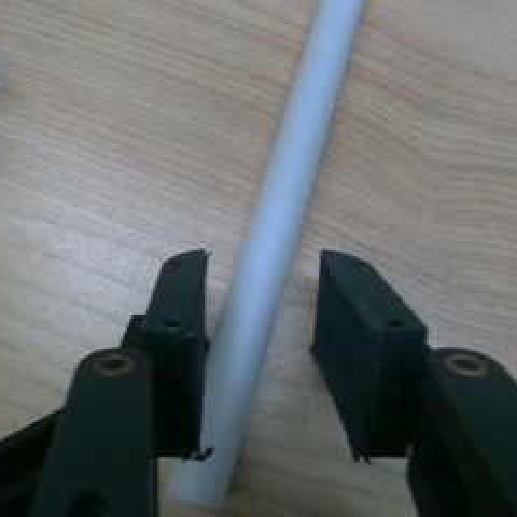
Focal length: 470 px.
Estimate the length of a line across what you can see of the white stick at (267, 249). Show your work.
Actual size ≈ 1.2 cm
Opposite edges: (244, 242), (291, 256)
Size in the image = √((291 - 244)² + (256 - 242)²) = 49 px
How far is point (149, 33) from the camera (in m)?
0.139
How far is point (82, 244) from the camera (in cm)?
11.9
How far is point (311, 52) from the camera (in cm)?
12.8
